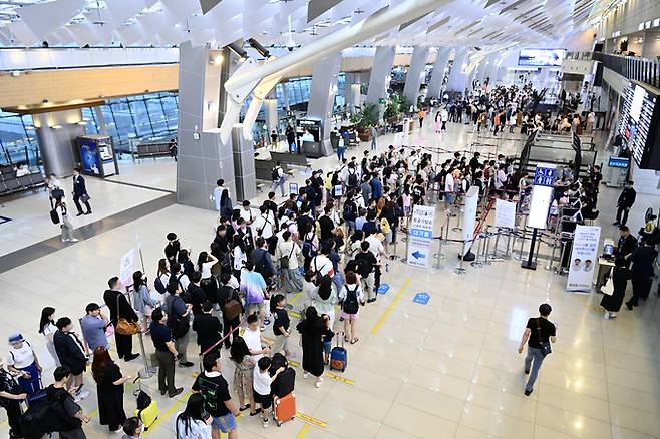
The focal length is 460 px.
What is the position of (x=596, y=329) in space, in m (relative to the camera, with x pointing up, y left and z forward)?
(-1.98, -4.80, 8.21)

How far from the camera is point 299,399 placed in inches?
258

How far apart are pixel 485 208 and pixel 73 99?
52.6ft

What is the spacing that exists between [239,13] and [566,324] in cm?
884

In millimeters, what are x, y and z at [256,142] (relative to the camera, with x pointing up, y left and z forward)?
(4211, 4045, 25016)

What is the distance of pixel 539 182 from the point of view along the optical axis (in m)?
9.67

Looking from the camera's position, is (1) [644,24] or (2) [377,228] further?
(1) [644,24]

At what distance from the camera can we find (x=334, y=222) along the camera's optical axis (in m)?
11.1

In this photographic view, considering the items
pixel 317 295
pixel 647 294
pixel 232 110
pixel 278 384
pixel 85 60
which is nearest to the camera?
pixel 278 384

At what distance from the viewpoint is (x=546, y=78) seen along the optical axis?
71562mm

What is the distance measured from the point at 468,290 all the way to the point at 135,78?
18.2 metres

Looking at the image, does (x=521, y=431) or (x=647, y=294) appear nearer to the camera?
(x=521, y=431)

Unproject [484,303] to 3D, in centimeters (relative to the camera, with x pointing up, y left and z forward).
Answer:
(-167, -308, 907)

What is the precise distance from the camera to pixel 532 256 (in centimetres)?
1048

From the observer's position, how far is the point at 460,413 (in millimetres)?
6270

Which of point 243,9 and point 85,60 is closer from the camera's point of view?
point 243,9

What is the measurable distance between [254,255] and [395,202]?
462 centimetres

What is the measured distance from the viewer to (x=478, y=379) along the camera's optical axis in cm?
693

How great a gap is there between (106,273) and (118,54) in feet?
44.1

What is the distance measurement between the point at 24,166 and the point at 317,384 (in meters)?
16.0

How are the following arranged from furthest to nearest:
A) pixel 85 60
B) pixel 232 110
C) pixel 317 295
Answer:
1. pixel 85 60
2. pixel 232 110
3. pixel 317 295

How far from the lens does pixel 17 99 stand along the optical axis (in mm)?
15742

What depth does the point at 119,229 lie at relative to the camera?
13.4 meters
